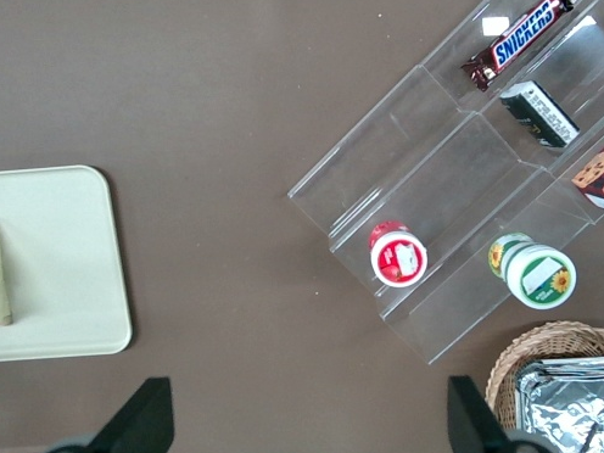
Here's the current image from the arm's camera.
depth at the tray at 70,280: 0.677 meters.
pixel 218,207 to pixel 552,21 straight line: 0.438 meters.
